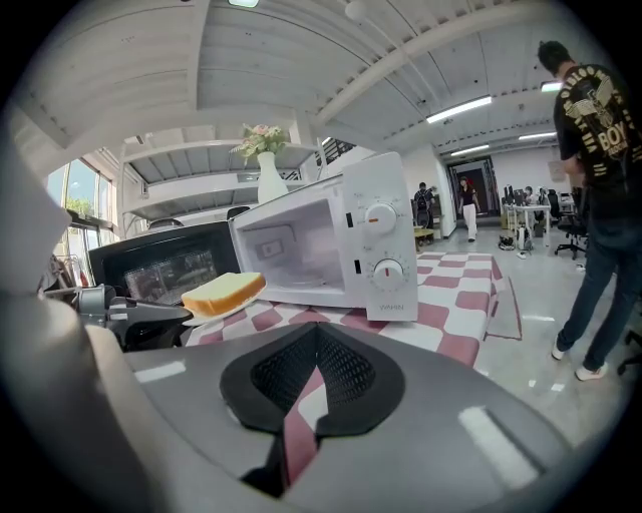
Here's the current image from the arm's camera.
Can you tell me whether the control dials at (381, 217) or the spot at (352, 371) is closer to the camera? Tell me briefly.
The spot at (352, 371) is in front.
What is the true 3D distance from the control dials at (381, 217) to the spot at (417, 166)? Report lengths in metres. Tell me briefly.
Looks like 5.09 m.
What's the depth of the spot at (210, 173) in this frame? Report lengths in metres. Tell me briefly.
I'd say 1.44 m.
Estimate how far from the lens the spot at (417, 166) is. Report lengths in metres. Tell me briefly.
3.66 m or so.
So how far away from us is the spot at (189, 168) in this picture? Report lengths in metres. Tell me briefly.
It's 1.17 m away.
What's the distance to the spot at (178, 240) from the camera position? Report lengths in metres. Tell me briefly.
The camera is 0.27 m from the spot at (178, 240).
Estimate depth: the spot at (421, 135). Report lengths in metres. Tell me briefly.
I'd say 2.86 m.
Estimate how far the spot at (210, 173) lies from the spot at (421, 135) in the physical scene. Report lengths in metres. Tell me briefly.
Roughly 4.60 m.
